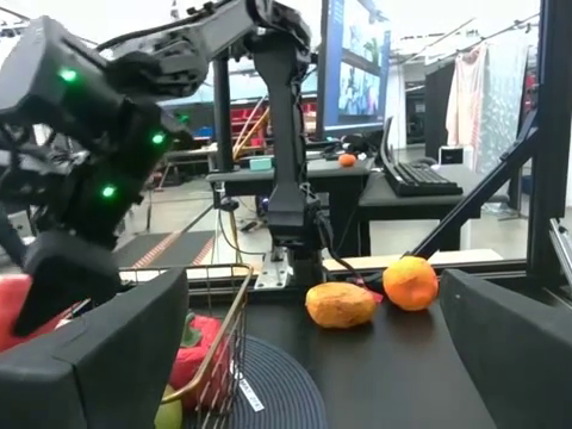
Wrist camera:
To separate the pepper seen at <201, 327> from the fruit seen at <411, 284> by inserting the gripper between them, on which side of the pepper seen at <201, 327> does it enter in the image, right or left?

right

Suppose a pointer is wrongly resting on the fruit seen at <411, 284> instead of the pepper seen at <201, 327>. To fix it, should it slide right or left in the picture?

left

